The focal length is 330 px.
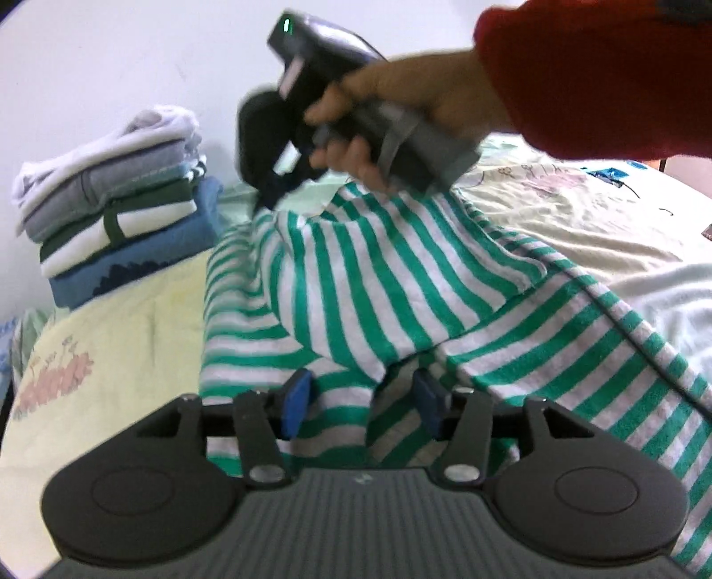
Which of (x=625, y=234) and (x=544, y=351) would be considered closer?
(x=544, y=351)

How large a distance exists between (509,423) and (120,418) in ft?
0.761

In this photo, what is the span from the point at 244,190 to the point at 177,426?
0.452 metres

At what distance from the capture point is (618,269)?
0.218 metres

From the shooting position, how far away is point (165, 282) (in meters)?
0.296

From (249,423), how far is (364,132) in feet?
0.645

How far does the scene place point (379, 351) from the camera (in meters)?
0.155

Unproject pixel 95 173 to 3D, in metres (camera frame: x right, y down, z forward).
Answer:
(-0.273, -0.122, 0.231)

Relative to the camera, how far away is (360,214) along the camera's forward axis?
25.4cm

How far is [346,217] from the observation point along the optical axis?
25.7 cm

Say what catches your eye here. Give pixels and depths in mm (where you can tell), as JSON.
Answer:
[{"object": "bedsheet", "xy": [115, 320], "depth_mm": 257}, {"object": "wall", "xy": [111, 58]}]

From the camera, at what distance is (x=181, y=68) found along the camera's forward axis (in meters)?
0.369

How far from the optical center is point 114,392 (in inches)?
7.38

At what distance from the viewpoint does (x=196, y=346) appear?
218mm

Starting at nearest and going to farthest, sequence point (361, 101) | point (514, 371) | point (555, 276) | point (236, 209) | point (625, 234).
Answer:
1. point (514, 371)
2. point (555, 276)
3. point (361, 101)
4. point (625, 234)
5. point (236, 209)

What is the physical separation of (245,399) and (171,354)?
0.545 ft

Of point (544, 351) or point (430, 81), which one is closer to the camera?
point (544, 351)

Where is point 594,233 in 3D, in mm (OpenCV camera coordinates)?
(222, -61, 262)
